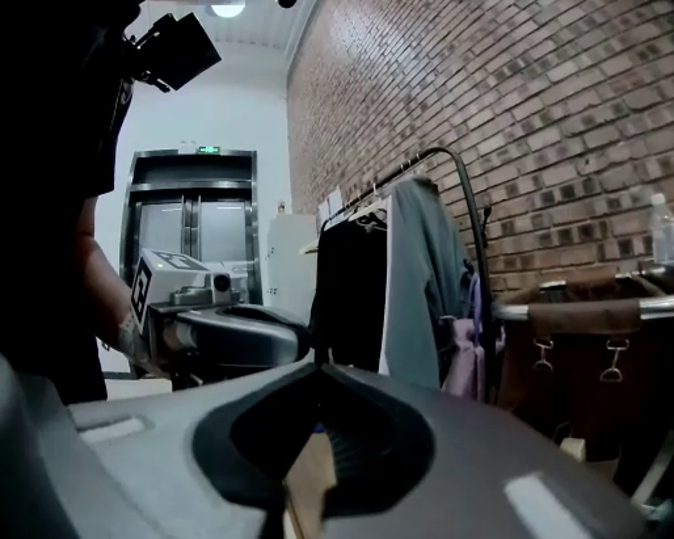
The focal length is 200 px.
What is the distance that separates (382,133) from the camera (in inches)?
41.48

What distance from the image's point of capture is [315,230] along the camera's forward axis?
2.03 m

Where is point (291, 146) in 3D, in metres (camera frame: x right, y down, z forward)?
(-0.682, -1.931, 2.738)

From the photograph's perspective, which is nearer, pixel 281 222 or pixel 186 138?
pixel 281 222

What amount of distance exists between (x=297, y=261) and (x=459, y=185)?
1.54 meters

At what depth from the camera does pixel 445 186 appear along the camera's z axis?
0.76 m

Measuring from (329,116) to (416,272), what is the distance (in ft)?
6.22

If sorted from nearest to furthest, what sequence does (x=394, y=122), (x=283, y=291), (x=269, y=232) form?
(x=394, y=122)
(x=283, y=291)
(x=269, y=232)

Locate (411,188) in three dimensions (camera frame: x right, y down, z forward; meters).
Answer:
(0.204, -0.220, 0.504)

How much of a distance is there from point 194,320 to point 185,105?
4.29m

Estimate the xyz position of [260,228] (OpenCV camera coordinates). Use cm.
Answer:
(-109.3, -58.4, 266.9)

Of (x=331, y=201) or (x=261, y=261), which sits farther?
(x=261, y=261)

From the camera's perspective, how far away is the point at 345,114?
1368 millimetres

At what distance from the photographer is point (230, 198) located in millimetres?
2656

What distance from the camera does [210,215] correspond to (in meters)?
2.53

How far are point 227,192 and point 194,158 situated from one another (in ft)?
2.60

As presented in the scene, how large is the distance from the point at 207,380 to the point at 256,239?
2751mm

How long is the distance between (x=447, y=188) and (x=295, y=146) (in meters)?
2.55

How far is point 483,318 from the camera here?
0.45 meters

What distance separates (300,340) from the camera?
0.409 feet

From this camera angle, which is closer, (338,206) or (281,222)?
(338,206)

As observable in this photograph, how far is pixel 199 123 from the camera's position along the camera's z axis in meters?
2.33

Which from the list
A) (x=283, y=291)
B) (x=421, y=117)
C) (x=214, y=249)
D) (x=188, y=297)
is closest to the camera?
(x=188, y=297)
